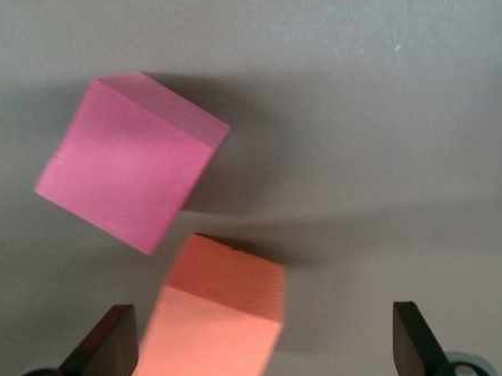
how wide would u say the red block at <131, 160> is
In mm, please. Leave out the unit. 59
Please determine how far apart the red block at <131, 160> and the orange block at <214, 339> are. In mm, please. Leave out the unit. 97
